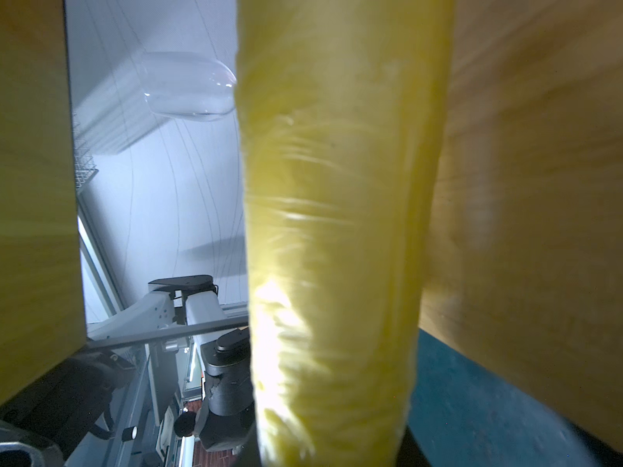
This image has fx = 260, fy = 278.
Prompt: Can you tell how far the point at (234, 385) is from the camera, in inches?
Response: The point at (234, 385) sits about 13.0 inches away.

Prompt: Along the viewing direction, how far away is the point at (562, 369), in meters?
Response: The point at (562, 369) sits about 0.063 meters away.

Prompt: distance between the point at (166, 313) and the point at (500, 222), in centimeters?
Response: Roughly 55.4 centimeters.

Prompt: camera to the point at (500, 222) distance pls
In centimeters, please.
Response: 7.4 centimeters, roughly.

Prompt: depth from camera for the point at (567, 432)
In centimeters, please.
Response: It's about 6.6 centimeters away.

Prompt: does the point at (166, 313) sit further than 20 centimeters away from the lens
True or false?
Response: True.

